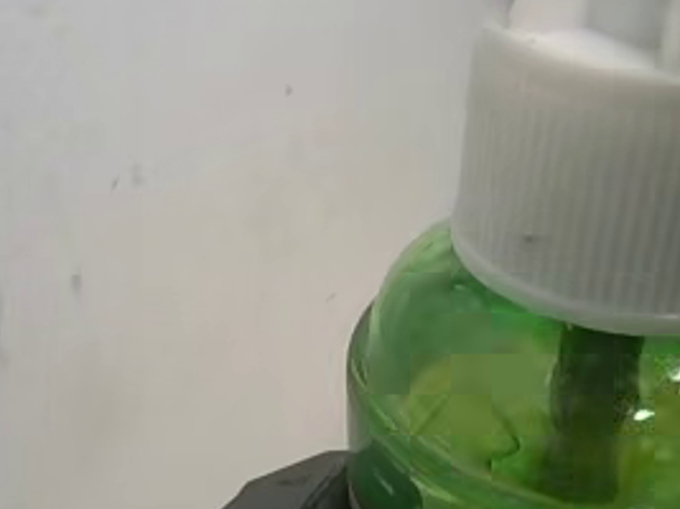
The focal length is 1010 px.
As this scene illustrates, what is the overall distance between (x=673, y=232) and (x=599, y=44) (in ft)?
0.041

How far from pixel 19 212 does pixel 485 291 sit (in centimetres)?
18.8

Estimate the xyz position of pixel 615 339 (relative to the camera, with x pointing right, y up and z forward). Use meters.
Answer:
(0.019, -0.006, 0.067)

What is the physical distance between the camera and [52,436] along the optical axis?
0.822ft

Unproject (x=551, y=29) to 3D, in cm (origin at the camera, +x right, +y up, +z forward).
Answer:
(1.3, 1.4, 6.3)

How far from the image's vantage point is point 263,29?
0.346m

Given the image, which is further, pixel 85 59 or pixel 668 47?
pixel 85 59

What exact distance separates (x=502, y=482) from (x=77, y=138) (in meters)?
0.208

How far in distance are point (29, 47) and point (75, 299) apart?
59 millimetres

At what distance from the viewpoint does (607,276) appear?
0.064m

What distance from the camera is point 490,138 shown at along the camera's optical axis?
6.7 cm

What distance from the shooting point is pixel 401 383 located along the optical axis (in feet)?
0.248

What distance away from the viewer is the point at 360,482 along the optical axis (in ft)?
0.268

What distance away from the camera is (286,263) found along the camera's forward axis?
365mm

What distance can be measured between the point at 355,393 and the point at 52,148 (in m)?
0.187

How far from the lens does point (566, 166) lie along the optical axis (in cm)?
6.3

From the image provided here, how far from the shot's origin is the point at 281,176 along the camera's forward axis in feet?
1.182

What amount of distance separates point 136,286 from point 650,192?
9.15 inches

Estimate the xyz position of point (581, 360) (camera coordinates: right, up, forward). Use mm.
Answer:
(16, -7, 67)
